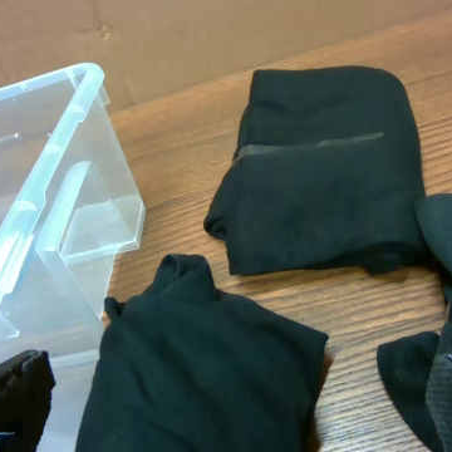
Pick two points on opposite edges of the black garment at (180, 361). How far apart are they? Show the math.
Actual span ≈ 12.5 cm
Edge pixels: (100, 345), (319, 389)
Apparent span = √((319 - 100)² + (389 - 345)²) = 223 px
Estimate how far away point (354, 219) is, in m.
0.273
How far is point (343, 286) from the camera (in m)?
0.274
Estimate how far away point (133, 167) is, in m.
0.461
